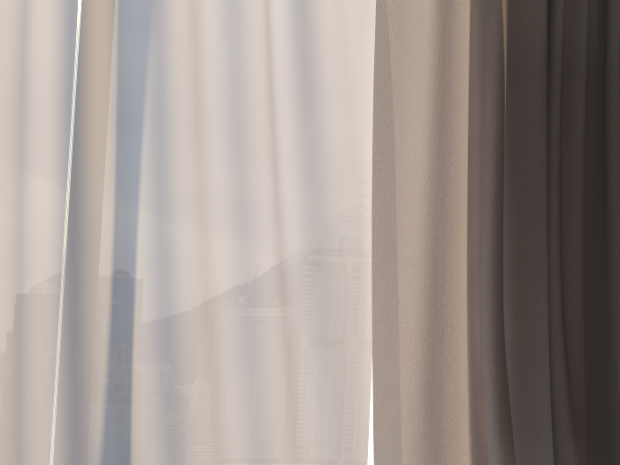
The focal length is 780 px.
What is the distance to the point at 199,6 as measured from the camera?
1.73 metres

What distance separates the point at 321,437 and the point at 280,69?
862 mm

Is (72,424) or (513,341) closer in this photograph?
(72,424)

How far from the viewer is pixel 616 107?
202 cm

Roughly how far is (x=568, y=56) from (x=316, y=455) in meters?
1.24

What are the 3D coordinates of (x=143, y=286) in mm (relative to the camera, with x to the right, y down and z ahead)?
(-349, 116, 1696)

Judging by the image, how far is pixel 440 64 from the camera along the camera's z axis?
1900mm

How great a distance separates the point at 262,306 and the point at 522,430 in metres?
0.72

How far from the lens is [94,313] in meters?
1.57

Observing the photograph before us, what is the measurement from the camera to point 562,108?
2.04 metres

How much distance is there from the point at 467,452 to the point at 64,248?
3.30 feet

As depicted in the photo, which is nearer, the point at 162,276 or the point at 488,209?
the point at 162,276

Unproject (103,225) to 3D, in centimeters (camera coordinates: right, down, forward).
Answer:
(-40, -1, 158)

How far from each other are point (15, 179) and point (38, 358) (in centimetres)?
36

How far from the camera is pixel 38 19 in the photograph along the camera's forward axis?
1.64m

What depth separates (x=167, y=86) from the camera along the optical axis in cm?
167

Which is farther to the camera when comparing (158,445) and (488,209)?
(488,209)

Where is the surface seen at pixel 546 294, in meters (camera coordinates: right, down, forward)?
(0.60, 0.16, 1.91)

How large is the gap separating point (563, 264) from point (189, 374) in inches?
38.9

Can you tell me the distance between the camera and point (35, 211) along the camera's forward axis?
5.33 feet

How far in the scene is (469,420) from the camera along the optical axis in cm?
190
